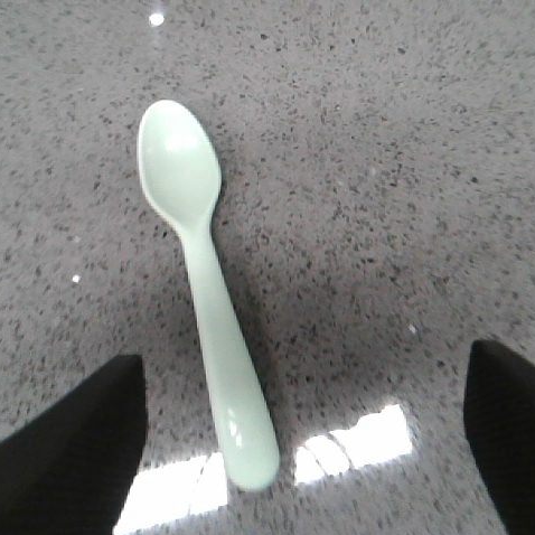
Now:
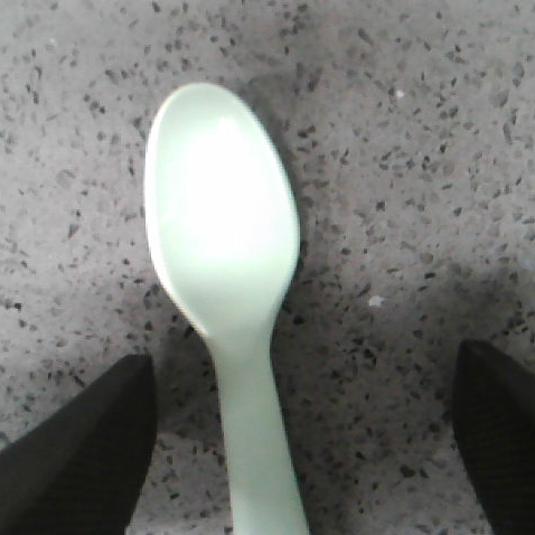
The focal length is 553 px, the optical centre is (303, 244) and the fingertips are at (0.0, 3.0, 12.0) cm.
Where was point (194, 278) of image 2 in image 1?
[162, 190]
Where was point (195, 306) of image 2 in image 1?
[165, 208]
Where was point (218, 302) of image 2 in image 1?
[177, 204]
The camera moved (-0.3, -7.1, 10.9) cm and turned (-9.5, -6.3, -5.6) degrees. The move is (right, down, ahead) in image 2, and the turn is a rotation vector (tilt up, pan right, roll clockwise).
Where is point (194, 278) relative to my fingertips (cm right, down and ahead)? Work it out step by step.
Same point in image 1: (162, 190)
Lens distortion: small
Without the rotation = (162, 190) rotated by (9.5, 6.3, 5.6) degrees = (232, 86)
Shift in y = 86 − 278 = -192 px
Pixels from centre = 86 − 244 = -158 px
Depth = (focal length × move down − pixels from centre × move ahead) ÷ shift = (553 × (-7.1) − (-158) × 10.9) ÷ (-192) = (-3926.3 − (-1722.2)) ÷ (-192) = -2204.1 ÷ (-192) = 11.5 cm
Right of the camera = (x − centre x) × depth ÷ focal length = (194 − 303) × 11.5 ÷ 553 = -2.3 cm
Down from the camera = (y − centre y) × depth ÷ focal length = (278 − 244) × 11.5 ÷ 553 = 0.7 cm
Offset = (right, down, depth) − fingertips = (-2.3, 0.7, 11.5) − (0.0, 3.0, 12.0) = (-2.3, -2.3, -0.5) cm
Between the fingers? no
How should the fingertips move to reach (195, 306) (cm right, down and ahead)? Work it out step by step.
Same point in image 1: (165, 208)
Lens distortion: small
Without the rotation = (165, 208) rotated by (9.5, 6.3, 5.6) degrees = (234, 105)
Shift in y = 105 − 306 = -201 px
Pixels from centre = 105 − 244 = -139 px
Depth = (focal length × move down − pixels from centre × move ahead) ÷ shift = (553 × (-7.1) − (-139) × 10.9) ÷ (-201) = (-3926.3 − (-1515.1)) ÷ (-201) = -2411.2 ÷ (-201) = 12.0 cm
Right of the camera = (x − centre x) × depth ÷ focal length = (195 − 303) × 12.0 ÷ 553 = -2.3 cm
Down from the camera = (y − centre y) × depth ÷ focal length = (306 − 244) × 12.0 ÷ 553 = 1.3 cm
Offset = (right, down, depth) − fingertips = (-2.3, 1.3, 12.0) − (0.0, 3.0, 12.0) = (-2.3, -1.7, 0.0) cm
Between the fingers? maybe
